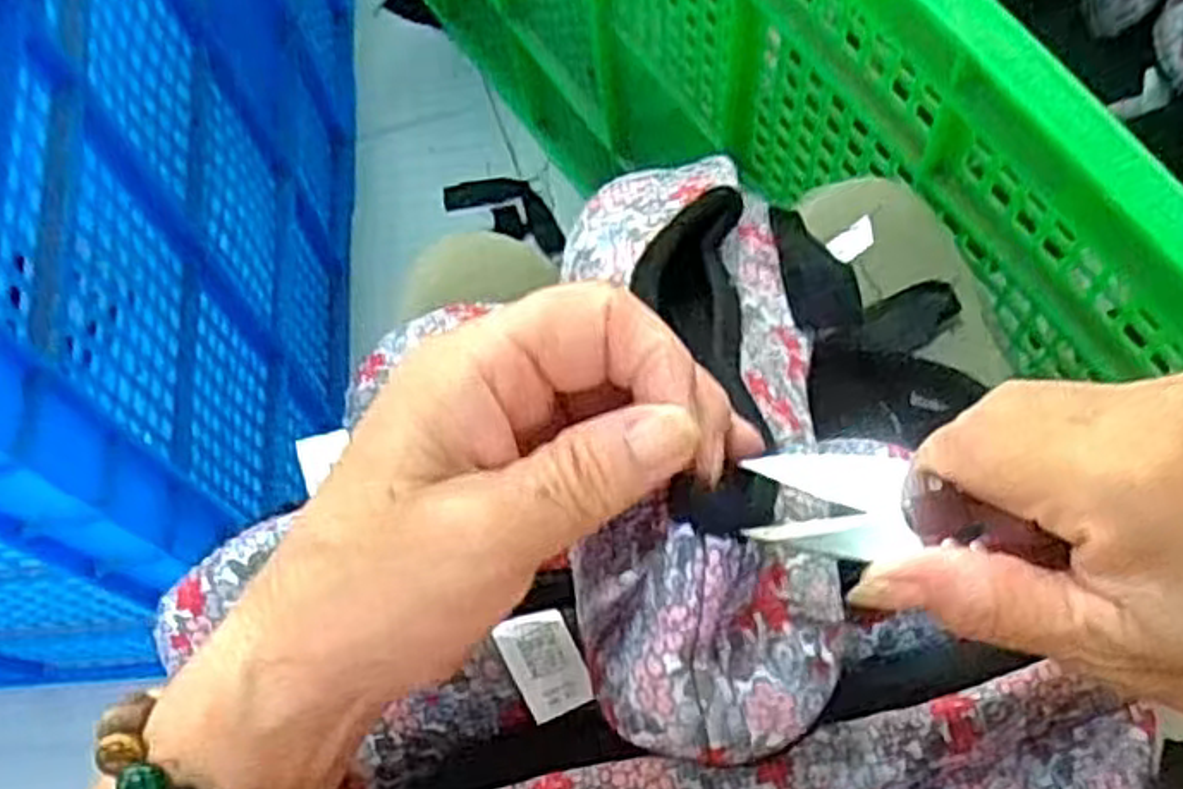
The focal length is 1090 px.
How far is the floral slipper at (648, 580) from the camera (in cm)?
32.6
